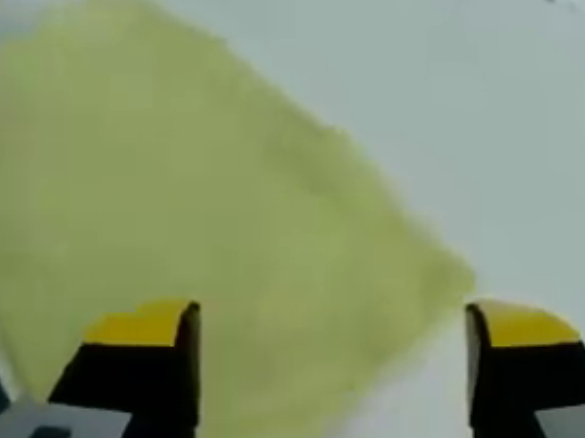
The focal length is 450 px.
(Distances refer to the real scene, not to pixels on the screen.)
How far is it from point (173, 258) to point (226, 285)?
0.032 m

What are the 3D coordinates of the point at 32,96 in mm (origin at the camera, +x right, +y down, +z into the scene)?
(-193, -78, 285)

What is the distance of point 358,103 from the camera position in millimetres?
290

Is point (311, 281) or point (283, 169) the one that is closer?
point (311, 281)

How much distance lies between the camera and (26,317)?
8.07 inches

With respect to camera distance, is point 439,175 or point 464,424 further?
point 439,175

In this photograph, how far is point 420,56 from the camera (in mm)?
319

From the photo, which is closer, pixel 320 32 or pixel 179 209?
pixel 179 209

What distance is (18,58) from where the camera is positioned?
0.306m

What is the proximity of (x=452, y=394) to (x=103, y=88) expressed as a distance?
28.7cm

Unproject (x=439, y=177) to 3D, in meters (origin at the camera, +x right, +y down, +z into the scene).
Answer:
(0.087, -0.023, 0.259)

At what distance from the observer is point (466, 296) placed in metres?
0.218

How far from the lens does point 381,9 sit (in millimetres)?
353

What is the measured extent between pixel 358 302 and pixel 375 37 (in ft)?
0.722

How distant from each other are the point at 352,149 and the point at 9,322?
0.221m

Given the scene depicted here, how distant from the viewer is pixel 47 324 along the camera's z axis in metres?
0.204

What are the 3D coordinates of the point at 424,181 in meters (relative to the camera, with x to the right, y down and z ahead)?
(0.077, -0.020, 0.257)

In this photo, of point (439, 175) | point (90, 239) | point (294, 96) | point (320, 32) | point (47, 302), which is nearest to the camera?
point (47, 302)

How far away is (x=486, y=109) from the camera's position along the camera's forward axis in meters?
0.290

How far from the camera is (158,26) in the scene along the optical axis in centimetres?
33.0

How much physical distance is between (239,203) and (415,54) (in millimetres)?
185

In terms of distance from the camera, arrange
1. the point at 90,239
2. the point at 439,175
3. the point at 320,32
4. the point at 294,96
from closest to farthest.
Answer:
the point at 90,239 < the point at 439,175 < the point at 294,96 < the point at 320,32
